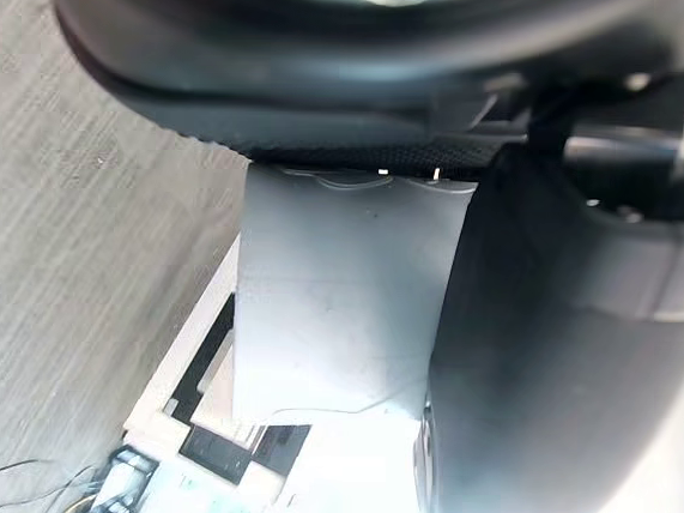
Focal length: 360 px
Prompt: In this picture, how far from the camera is the point at column 308, row 259, in inches? A rough figure will do.
Response: The depth is 3 inches.

Prompt: From the camera's point of view, is the point at column 413, row 158 or the point at column 527, row 103 farther away?
Response: The point at column 413, row 158 is the farther one.

Prompt: Give the 3D distance separating the point at column 527, row 103 and the point at column 413, row 158. Give it in inches. A rough figure will do.
Response: They're about 1 inch apart.

Prompt: Looking at this photo, is the point at column 480, row 38 farther from the camera than the point at column 464, row 261?
Response: Nope.

